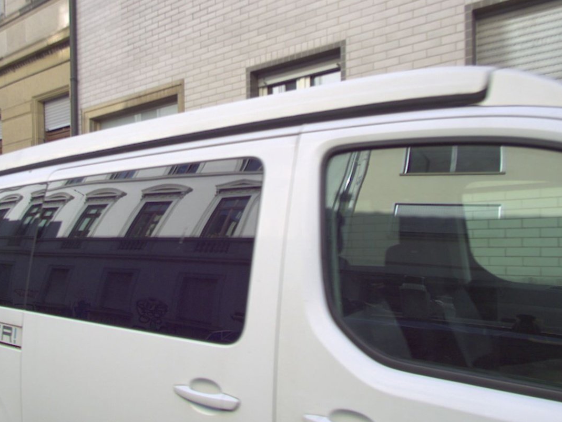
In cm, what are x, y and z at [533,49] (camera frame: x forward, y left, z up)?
(130, -55, 34)

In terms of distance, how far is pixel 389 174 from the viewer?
140 cm

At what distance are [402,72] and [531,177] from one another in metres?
0.37

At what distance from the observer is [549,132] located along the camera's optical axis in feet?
4.04

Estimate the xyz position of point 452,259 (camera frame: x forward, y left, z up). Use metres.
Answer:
(1.25, -0.38, -0.11)

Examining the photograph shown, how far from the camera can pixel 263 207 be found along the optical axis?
1306 millimetres

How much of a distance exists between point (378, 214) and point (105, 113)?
3.21ft

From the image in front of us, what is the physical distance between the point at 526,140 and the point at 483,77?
0.16 meters

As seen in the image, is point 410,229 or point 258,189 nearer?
point 410,229

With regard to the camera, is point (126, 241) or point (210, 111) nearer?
point (126, 241)

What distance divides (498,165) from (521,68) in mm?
201

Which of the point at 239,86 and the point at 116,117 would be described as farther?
the point at 116,117

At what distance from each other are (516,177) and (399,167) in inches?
10.3

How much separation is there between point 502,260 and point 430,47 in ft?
1.82

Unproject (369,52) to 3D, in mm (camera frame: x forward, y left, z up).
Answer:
(1362, -208, 374)

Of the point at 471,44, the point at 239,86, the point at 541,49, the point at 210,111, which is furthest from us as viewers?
the point at 210,111

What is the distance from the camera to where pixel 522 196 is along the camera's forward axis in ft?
4.07

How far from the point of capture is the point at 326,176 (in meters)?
1.45

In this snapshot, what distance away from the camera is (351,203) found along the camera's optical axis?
4.65 ft

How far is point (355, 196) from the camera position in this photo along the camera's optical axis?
141 centimetres

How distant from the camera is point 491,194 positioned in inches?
49.9

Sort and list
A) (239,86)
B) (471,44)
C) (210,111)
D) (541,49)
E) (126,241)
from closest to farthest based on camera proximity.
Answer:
(541,49) < (471,44) < (239,86) < (126,241) < (210,111)

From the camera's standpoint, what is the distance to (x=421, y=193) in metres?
1.32
